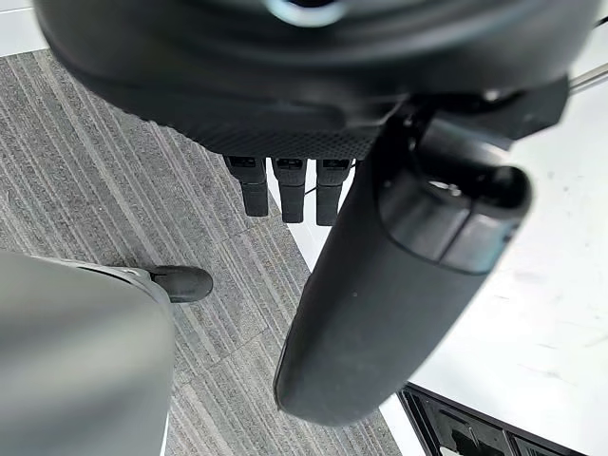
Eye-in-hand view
Say the depth of pixel (111, 131).
A: 110.4 cm
B: 51.6 cm
B: 51.6 cm
What depth does the camera see pixel (143, 137) at?
A: 53.5 cm
B: 36.5 cm
C: 24.9 cm
A: 53.5 cm
Please tell me the depth of pixel (17, 410) as seen from the camera.
A: 6.4 cm
B: 10.9 cm
B: 10.9 cm
What's the depth to pixel (471, 438)?
A: 20.5 cm
B: 45.1 cm
C: 99.0 cm
B: 45.1 cm
Tell me the distance from the viewpoint to pixel (256, 388).
A: 58.7 cm
B: 10.6 cm
C: 18.8 cm
D: 33.2 cm
A: 58.7 cm
